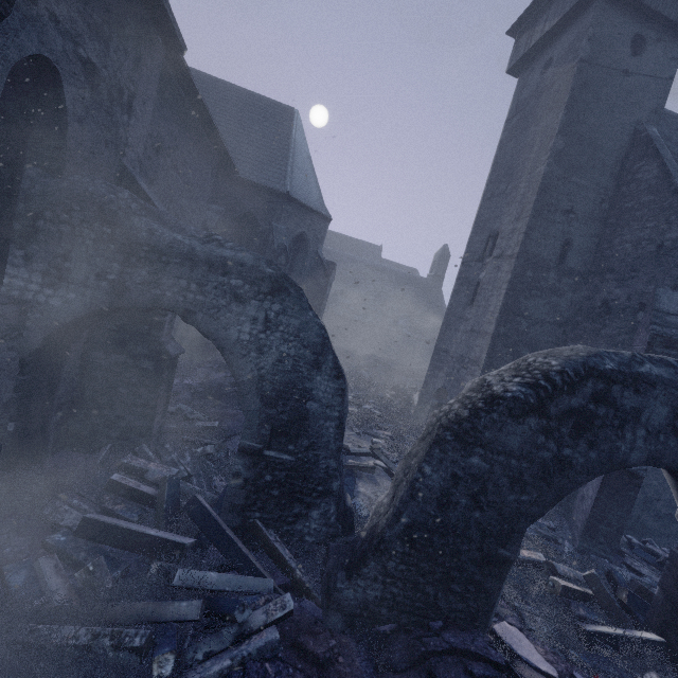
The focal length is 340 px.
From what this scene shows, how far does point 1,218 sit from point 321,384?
14.1ft

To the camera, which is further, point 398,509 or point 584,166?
point 584,166

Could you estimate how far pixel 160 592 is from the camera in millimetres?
3615

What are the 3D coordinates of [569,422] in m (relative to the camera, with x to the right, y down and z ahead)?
(2.49, 0.90, 3.66)

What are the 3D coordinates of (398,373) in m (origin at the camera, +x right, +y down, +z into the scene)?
(4.20, 2.42, 23.78)

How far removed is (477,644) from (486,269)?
32.7 ft

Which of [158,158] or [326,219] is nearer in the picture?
[158,158]

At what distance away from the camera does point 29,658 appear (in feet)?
9.12

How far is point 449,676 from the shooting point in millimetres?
3189

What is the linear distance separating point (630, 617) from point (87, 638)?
7301 millimetres

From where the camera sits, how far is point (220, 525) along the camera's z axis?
4414mm

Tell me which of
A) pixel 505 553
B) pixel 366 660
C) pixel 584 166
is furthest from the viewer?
pixel 584 166

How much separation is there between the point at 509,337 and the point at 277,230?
9.71 m

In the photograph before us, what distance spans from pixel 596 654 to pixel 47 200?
9.29 m

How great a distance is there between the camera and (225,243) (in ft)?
15.2

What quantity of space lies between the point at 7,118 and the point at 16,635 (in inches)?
200

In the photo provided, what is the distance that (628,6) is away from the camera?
30.7ft

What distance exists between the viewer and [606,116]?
9.66 m

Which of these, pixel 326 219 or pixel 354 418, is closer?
pixel 354 418

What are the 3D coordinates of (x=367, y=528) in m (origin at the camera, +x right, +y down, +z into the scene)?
(0.37, 2.50, 4.48)

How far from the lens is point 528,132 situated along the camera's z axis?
10.9 meters

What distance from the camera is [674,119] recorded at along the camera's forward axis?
451 inches

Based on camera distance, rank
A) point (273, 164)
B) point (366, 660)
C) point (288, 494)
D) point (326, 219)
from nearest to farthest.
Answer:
point (366, 660), point (288, 494), point (273, 164), point (326, 219)
